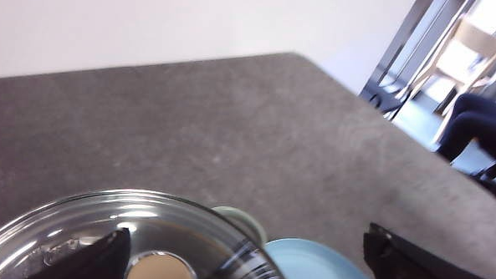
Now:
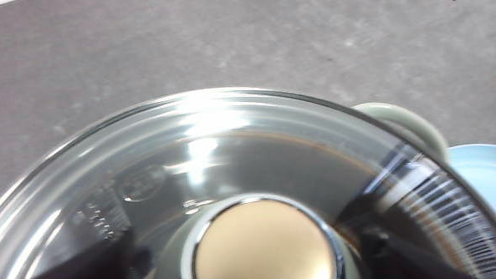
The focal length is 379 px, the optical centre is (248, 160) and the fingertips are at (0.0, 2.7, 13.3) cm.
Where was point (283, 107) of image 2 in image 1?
[171, 205]
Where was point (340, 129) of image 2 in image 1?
[208, 224]
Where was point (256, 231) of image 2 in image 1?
[157, 270]
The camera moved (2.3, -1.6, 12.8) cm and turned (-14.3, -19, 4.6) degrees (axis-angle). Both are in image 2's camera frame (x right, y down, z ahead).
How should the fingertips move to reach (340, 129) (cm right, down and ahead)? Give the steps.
In image 1: (208, 224)
Lens distortion: small
With the camera's turn undone = (208, 224) rotated by (14.3, 19, -4.6) degrees = (337, 126)
Shift in x = 337 − 340 = -3 px, too small to triangulate
Depth ≈ 18.0 cm
Right of the camera = (x − centre x) × depth ÷ focal length = (340 − 248) × 18.0 ÷ 379 = 4.4 cm
Down from the camera = (y − centre y) × depth ÷ focal length = (129 − 160) × 18.0 ÷ 379 = -1.5 cm
From the fingertips = (right, down, depth) − fingertips = (4.4, -1.5, 18.0) − (0.0, 2.7, 13.3) = (4.4, -4.2, 4.7) cm
If I closed now, would that point be between the fingertips? no
